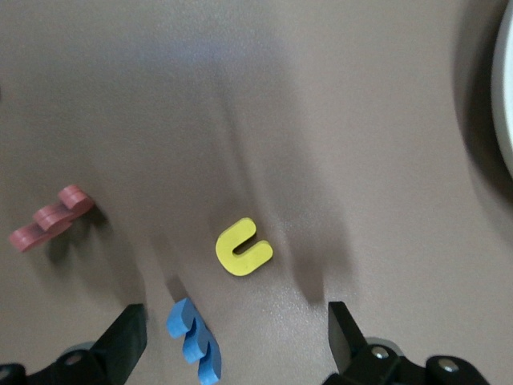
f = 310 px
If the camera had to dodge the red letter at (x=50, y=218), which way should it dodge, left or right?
right
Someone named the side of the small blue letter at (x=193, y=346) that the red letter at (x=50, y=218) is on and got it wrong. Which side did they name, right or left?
right
